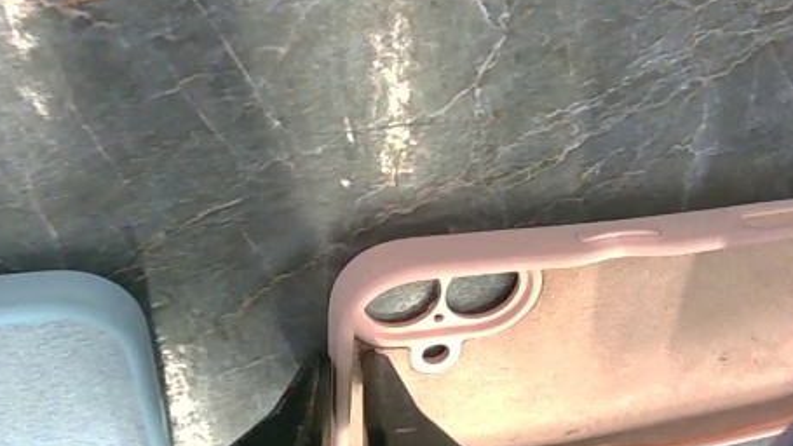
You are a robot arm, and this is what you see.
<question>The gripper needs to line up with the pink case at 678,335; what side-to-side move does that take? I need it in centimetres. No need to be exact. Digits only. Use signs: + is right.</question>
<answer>8</answer>
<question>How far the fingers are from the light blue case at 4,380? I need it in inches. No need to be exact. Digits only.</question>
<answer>3</answer>
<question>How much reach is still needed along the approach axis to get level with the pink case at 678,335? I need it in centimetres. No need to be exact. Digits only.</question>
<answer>2</answer>
